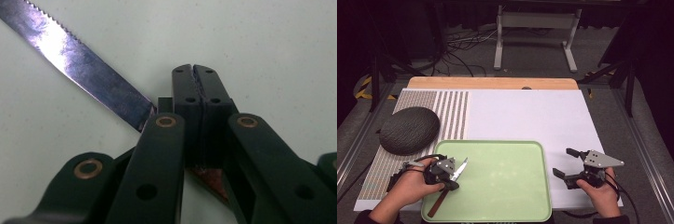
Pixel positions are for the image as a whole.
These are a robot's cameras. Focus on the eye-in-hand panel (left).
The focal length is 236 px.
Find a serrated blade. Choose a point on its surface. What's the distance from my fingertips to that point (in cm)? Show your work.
Where the fingertips would meet: at (196, 98), depth ≈ 11.2 cm
Serrated blade: at (70, 56), depth ≈ 10.5 cm
Forward = object depth − fingertip depth = 10.5 − 11.2 = -0.7 cm
Right of the fingertips ≈ -5.7 cm
Down from the fingertips ≈ -1.9 cm
Distance = √(forward² + right² + down²) = √((-0.7)² + (-5.7)² + (-1.9)²) = 6.0 cm
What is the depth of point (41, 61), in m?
0.10
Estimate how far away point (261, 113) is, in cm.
11.9
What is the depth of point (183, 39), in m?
0.12
